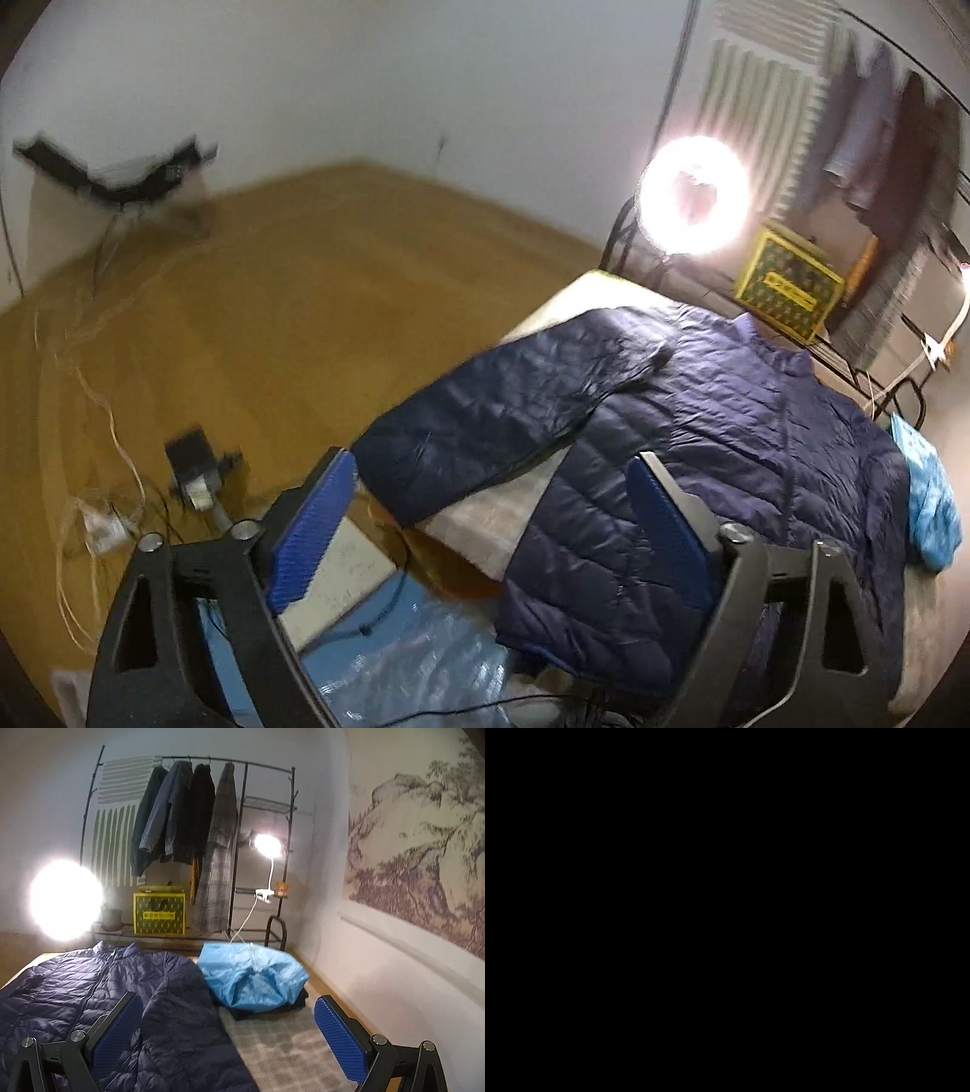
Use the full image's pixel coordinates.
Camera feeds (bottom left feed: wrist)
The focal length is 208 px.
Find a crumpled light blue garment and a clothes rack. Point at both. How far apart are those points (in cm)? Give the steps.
Crumpled light blue garment: at (252, 978), depth ≈ 57.9 cm
Clothes rack: at (243, 794), depth ≈ 112.6 cm
Gap in the image plane ≈ 101.8 cm
Depth gap = 112.6 − 57.9 = 54.7 cm
Distance = √(gap in the image plane² + depth gap²) = √(101.8² + 54.7²) = 115.6 cm
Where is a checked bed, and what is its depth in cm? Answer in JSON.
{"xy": [293, 1053], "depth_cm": 41.0}
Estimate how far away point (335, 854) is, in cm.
127.1
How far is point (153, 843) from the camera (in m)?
0.931
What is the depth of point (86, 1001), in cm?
46.3
